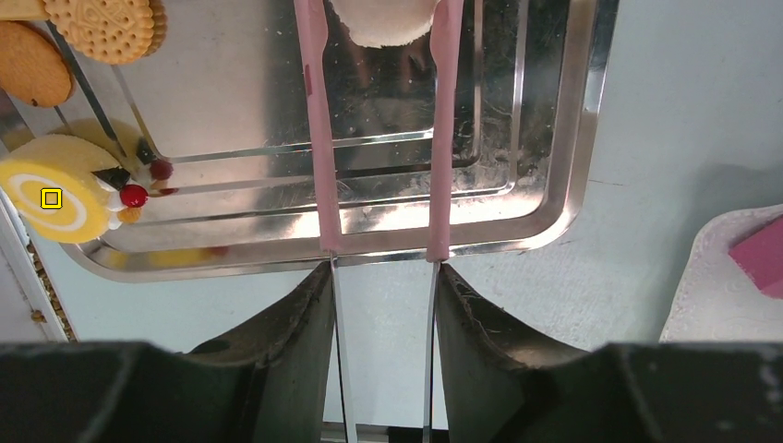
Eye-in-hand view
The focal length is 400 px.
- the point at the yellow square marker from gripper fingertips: 21 cm
